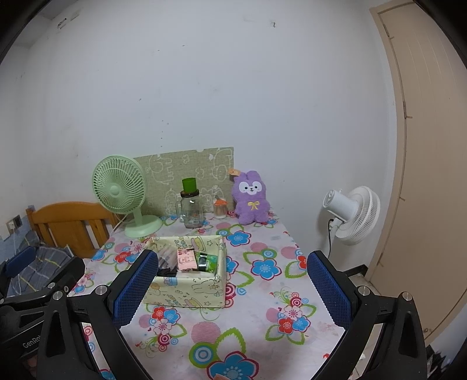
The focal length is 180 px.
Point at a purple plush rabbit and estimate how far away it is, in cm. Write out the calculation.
Location: (251, 197)
Endpoints: (246, 171), (254, 222)
Apparent span = √((254 − 246)² + (222 − 171)²) = 52 px
Actual span ≈ 21.7 cm
Depth = focal length × actual span / apparent span = 180 × 21.7 / 52 = 75.1 cm
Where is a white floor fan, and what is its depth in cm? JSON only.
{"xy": [352, 215], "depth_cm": 67.3}
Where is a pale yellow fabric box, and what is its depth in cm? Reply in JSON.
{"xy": [187, 288], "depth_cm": 30.4}
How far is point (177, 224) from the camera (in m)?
0.710
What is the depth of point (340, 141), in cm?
76.3
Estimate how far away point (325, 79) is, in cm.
64.5
